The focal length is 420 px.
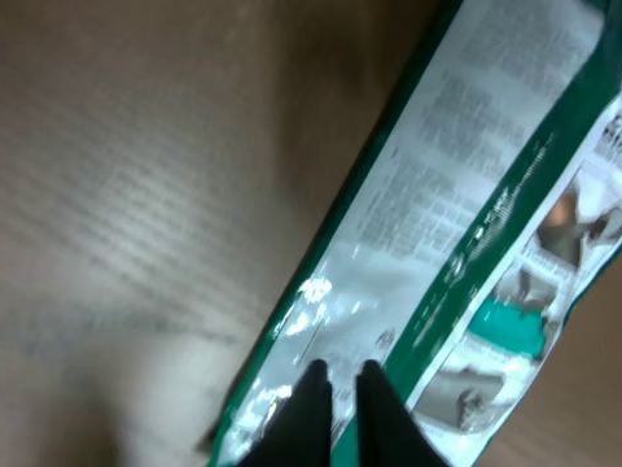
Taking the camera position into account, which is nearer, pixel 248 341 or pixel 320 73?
pixel 320 73

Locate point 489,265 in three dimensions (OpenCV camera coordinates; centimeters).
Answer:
(7.7, 1.4, 17.6)

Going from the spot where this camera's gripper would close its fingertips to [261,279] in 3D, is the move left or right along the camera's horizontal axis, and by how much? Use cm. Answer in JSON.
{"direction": "left", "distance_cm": 2.7}

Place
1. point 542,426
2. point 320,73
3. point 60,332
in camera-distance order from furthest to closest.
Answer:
point 542,426, point 60,332, point 320,73

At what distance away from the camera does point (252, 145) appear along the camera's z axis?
164 millimetres

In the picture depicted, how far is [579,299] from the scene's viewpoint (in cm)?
20.3

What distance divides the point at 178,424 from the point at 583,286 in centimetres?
20.3

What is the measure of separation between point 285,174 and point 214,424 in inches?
4.93

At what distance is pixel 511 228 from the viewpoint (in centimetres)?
17.0

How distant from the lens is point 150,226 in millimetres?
170

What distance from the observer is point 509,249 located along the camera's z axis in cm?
17.3

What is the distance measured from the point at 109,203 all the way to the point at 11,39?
0.198 ft

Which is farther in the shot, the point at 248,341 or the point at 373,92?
the point at 248,341

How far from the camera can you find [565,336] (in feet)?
0.690

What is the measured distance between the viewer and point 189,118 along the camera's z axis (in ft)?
0.519

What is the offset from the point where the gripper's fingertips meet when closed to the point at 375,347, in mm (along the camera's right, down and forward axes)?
(23, 16, 89)

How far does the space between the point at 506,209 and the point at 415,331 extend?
0.214 feet

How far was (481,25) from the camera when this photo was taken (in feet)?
0.486

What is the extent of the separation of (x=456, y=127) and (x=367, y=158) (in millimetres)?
36

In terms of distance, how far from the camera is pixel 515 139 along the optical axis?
15.9 cm

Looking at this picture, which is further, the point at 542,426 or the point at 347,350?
the point at 542,426

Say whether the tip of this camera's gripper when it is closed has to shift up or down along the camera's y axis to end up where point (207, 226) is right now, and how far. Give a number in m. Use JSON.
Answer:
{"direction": "up", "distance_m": 0.037}

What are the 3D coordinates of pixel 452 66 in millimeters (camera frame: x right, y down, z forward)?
(53, -62, 152)

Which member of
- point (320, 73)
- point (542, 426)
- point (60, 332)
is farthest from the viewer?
point (542, 426)

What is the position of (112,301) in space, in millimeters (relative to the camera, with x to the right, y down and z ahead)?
(-81, 28, 178)

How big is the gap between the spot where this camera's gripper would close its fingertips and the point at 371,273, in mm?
85

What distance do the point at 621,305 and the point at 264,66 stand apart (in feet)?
0.692
